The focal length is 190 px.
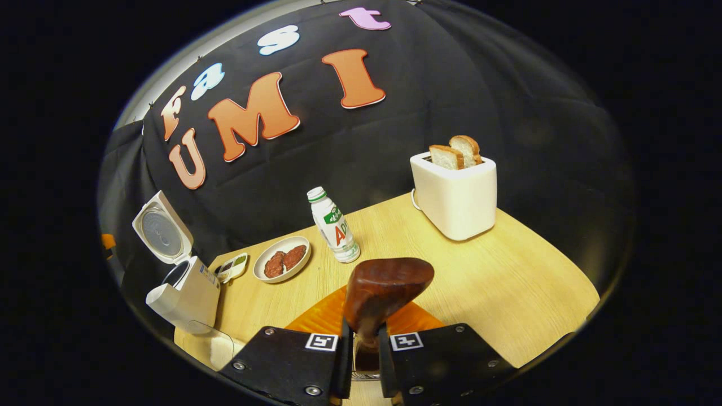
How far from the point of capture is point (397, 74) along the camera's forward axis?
488 millimetres

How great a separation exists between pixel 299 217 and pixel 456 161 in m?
0.640

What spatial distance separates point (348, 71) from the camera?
47.6 centimetres

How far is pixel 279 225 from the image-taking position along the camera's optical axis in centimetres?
74.3

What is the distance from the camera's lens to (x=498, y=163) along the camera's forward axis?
1.898 ft

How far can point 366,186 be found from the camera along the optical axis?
2.246ft

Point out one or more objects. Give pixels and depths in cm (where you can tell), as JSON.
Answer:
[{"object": "bench", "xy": [507, 282]}, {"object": "clear container", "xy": [213, 346]}, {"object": "white toaster", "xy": [455, 194], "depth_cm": 27.3}, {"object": "small bottle", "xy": [333, 226], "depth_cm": 35.3}, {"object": "little divided dish", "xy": [232, 267], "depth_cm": 51.2}, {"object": "wooden spoon", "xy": [388, 287], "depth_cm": 6.3}]

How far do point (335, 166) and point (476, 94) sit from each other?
681 millimetres

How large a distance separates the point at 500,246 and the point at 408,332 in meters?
0.310

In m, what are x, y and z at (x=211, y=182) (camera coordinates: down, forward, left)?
(-0.115, 0.622, 0.692)

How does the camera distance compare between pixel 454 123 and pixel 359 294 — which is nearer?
pixel 359 294

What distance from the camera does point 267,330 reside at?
0.202 ft

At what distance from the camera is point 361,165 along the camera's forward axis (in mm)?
645

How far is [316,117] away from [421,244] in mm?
556

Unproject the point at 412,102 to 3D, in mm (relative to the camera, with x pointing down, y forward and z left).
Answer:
(-415, 543, -187)

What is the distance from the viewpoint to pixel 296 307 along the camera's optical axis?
299 mm

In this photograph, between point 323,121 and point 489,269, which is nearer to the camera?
point 489,269

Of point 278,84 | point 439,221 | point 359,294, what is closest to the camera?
point 359,294
